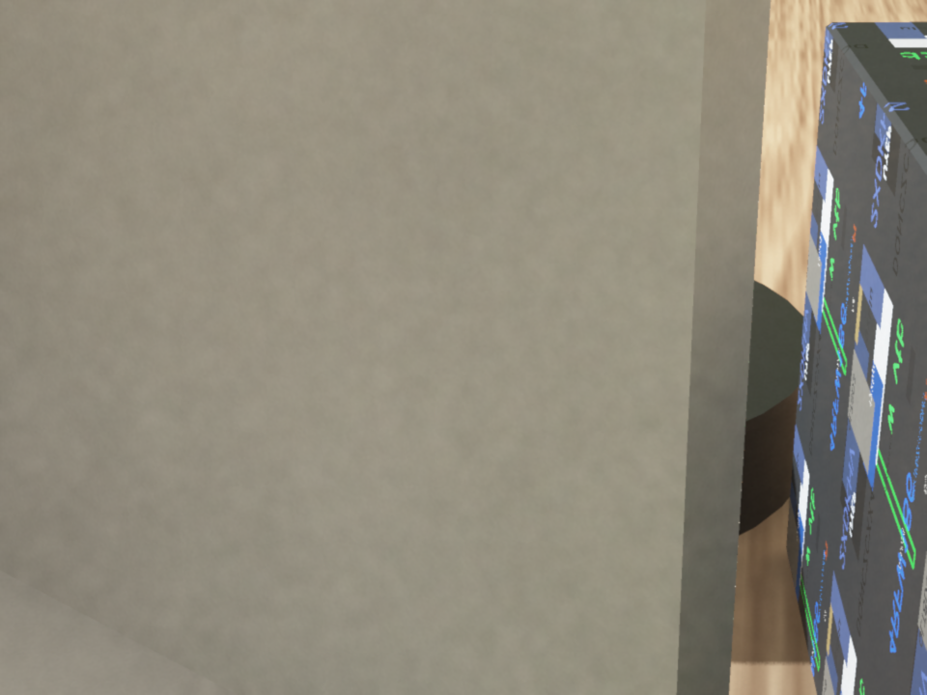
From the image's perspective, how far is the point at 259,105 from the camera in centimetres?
16.6

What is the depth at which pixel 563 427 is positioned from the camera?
153mm

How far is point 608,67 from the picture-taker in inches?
5.31

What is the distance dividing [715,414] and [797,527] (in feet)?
0.365

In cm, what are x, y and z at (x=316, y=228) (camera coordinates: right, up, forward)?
(-1.7, 1.4, 16.7)

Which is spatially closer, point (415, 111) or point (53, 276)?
point (415, 111)

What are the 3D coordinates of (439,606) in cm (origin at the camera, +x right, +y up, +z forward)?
(-0.3, -3.2, 17.5)

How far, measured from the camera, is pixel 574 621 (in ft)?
0.531

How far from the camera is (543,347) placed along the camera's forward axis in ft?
0.497

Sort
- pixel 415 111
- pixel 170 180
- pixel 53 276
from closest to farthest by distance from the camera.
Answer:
1. pixel 415 111
2. pixel 170 180
3. pixel 53 276

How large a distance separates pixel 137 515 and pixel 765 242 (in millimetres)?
255

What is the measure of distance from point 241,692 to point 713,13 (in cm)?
12.6

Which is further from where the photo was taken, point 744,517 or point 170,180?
point 744,517

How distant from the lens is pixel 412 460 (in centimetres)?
17.0

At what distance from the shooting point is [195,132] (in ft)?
0.572

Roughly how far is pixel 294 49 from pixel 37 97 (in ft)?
0.164

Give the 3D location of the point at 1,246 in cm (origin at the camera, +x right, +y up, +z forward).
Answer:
(-6.7, 1.5, 20.9)

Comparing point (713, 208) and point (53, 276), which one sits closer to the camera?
point (713, 208)

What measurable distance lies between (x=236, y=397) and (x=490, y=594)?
43mm

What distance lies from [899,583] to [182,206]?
3.83 inches

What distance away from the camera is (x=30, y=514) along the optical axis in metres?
0.230

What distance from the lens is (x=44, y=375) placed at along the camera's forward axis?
0.701ft

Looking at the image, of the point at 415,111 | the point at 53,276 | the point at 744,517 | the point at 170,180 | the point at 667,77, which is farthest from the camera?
the point at 744,517
